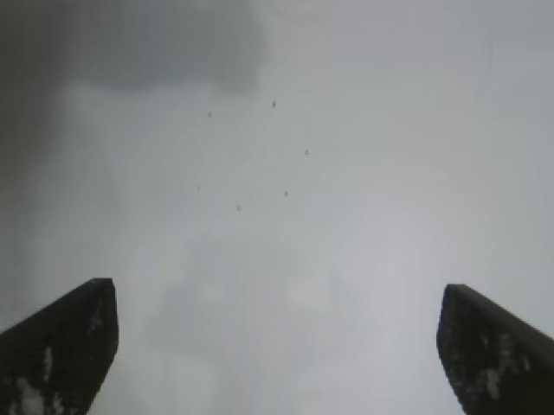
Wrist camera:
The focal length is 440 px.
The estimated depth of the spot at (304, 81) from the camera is 31.4 centimeters.
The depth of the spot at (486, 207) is 32.6 centimeters.
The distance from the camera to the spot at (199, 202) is 32.7 centimeters.
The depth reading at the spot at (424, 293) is 33.5 centimeters.
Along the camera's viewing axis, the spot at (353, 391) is 34.4 centimeters out.
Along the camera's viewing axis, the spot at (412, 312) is 33.7 centimeters out.
